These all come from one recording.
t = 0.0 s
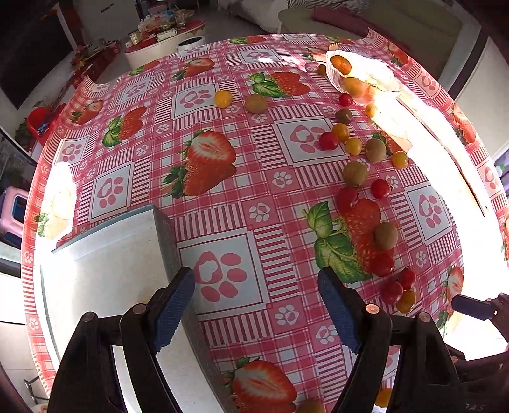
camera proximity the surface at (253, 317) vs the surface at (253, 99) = the surface at (253, 317)
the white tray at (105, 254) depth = 0.164 m
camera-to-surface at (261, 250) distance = 0.167 m
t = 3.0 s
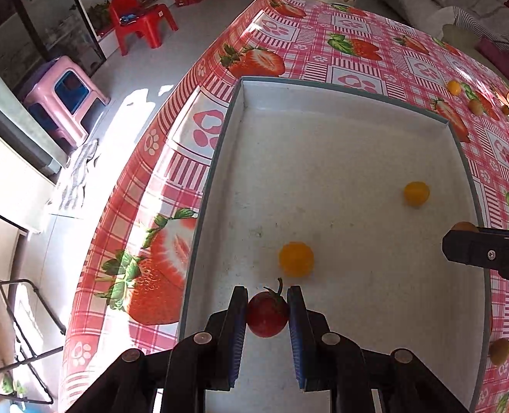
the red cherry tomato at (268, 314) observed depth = 0.104 m
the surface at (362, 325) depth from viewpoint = 0.130 m
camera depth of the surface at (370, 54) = 0.275 m
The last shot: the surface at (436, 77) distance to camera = 0.259 m
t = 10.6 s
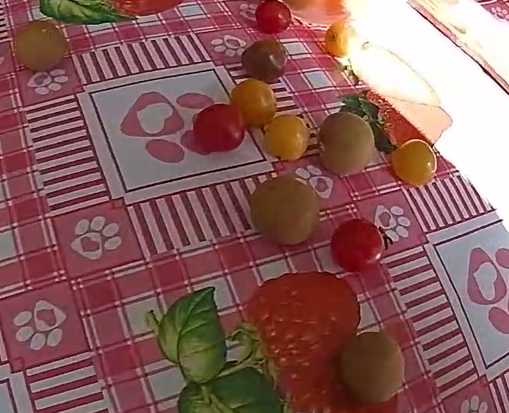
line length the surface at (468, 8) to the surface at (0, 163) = 0.384 m
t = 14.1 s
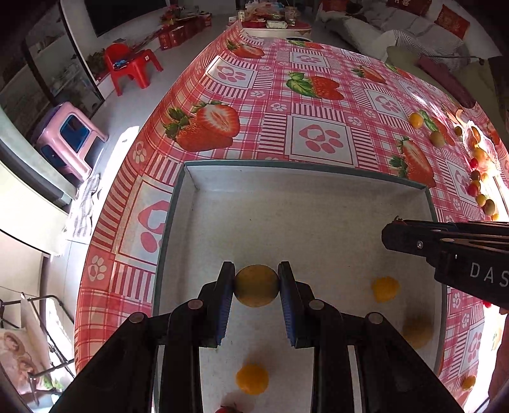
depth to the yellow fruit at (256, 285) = 0.102 m
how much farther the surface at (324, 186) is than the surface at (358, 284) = 0.021 m
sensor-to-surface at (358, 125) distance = 0.201 m
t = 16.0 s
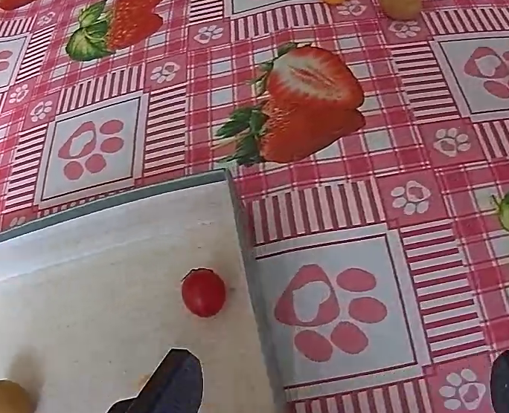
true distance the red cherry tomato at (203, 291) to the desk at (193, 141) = 0.096 m
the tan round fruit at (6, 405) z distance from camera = 0.182 m
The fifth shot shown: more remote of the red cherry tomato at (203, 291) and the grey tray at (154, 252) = the grey tray
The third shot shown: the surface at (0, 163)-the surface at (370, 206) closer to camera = the surface at (0, 163)
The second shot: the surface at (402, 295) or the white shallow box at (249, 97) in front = the surface at (402, 295)
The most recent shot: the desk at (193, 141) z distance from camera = 0.255 m
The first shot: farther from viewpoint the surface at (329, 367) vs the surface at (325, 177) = the surface at (325, 177)
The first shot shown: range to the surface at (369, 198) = 0.180 m
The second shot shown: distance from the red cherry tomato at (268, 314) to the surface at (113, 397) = 0.079 m
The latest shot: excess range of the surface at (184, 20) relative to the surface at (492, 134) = 0.094 m
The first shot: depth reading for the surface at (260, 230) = 0.173 m
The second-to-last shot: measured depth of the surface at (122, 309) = 0.110 m
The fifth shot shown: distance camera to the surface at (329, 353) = 0.185 m
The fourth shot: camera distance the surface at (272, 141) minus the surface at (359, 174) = 0.054 m
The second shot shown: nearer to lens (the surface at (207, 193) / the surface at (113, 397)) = the surface at (113, 397)
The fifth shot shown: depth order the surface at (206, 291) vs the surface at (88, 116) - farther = the surface at (88, 116)
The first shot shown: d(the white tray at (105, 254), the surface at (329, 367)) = 0.250 m
